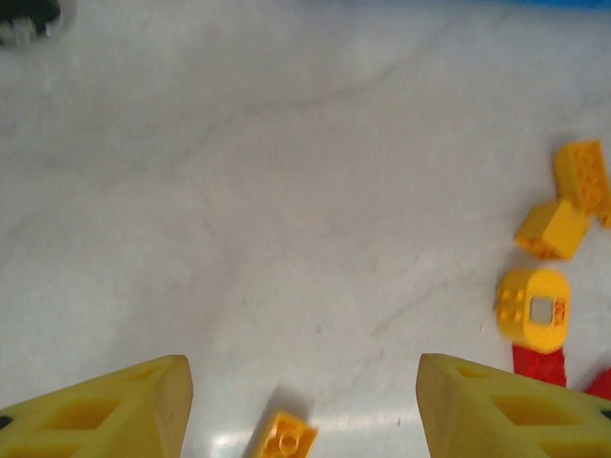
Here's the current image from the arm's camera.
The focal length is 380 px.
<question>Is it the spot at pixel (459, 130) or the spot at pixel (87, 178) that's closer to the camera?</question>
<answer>spot at pixel (87, 178)</answer>
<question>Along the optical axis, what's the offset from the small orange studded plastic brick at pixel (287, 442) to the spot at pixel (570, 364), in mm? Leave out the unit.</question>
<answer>65</answer>
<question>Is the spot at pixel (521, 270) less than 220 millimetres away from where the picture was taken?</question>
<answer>No</answer>
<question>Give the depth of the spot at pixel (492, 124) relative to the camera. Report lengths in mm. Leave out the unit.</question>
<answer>334</answer>
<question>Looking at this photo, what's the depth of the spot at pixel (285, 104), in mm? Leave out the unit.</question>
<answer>304</answer>
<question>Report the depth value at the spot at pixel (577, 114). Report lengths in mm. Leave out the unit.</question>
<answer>350</answer>
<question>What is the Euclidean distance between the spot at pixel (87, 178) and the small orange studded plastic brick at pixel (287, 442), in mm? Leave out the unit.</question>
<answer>236</answer>
